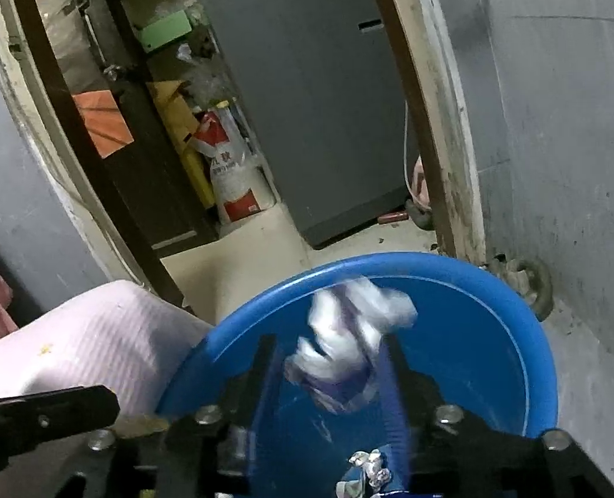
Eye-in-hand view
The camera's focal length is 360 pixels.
The grey cabinet @ x=309, y=88 is how far from the camera? Roughly is fine. -> I'd say 89 centimeters.
i need the depth for the basin @ x=480, y=330
Roughly is fine. -> 23 centimeters.
What's the distance between the basin @ x=480, y=330 and the surface at x=173, y=258? Roughly is fine. -> About 150 centimeters apart.
Give me the depth of the sack @ x=233, y=165. Roughly is fine. -> About 149 centimeters from the camera.
Compare the depth of the surface at x=423, y=296 and the surface at x=179, y=115; which is closer to the camera? -> The surface at x=423, y=296, by the look of it.
